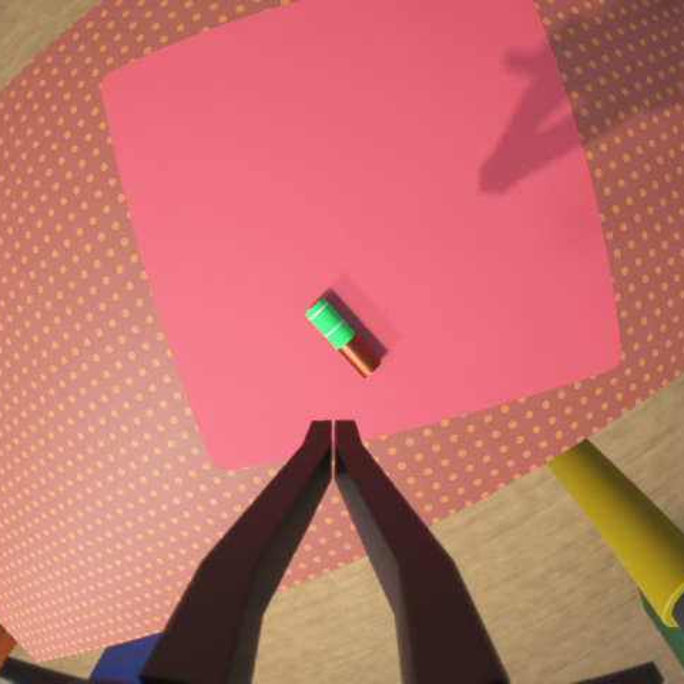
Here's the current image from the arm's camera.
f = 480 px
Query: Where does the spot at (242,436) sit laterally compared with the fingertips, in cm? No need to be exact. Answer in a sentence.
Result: The side-to-side move that centers the gripper on the spot at (242,436) is 8cm left.
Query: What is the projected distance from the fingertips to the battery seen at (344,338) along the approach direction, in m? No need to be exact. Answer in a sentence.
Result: Looking down the gripper's axis, the fingertips are behind the battery seen at (344,338) by 0.17m.
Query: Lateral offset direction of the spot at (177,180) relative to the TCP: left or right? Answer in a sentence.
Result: With the gripper as reference, the spot at (177,180) sits to the left.
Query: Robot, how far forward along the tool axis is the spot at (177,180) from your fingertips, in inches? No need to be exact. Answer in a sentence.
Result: Along the gripper's pointing direction, the spot at (177,180) lies ahead of the fingertips by 8in.
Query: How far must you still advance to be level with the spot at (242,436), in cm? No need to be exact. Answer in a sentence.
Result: The along-axis distance from the fingertips to the spot at (242,436) works out to 19cm.
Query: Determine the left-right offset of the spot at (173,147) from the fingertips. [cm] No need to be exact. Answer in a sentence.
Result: In the left-right direction, the spot at (173,147) is displaced from the claw by 13cm left.
